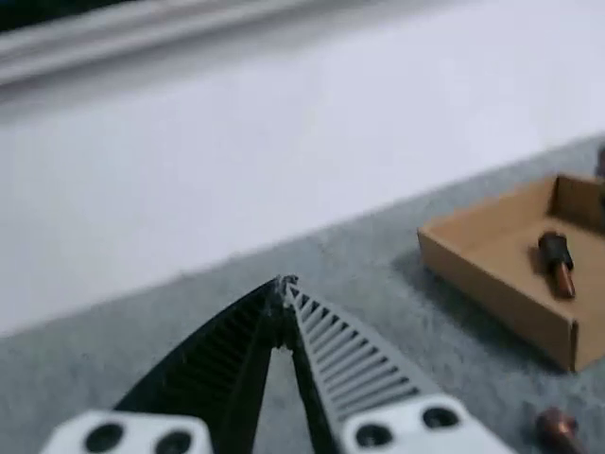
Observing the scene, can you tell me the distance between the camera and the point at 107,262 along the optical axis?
1.507 ft

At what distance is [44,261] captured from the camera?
443 mm

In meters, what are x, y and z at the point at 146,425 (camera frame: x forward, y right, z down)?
(0.073, -0.027, 0.034)

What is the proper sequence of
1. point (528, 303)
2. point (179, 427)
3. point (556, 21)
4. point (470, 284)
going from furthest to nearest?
point (556, 21) > point (470, 284) > point (528, 303) > point (179, 427)

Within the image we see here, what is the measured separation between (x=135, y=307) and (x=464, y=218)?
32.5 cm

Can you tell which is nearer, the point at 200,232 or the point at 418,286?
the point at 418,286

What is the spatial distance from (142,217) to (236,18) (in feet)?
0.718

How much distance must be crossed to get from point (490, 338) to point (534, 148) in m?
0.341

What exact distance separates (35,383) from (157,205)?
192 mm

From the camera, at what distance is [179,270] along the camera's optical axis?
18.82 inches

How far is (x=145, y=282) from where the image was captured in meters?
0.470

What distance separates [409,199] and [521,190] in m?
0.145

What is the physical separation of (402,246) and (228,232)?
0.628 ft

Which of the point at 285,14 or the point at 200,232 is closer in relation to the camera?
the point at 285,14

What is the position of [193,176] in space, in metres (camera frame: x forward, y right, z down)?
(0.447, -0.116, -0.053)

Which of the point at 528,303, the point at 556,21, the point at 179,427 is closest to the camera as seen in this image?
the point at 179,427

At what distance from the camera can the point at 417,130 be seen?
0.485 meters

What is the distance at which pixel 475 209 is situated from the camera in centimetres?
37.3

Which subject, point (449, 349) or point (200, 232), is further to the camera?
point (200, 232)

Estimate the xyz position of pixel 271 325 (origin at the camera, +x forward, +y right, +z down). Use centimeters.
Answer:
(11.5, -0.9, 2.7)

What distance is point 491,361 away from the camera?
10.53 inches

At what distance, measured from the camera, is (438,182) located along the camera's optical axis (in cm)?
51.7

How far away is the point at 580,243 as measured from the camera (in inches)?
13.90
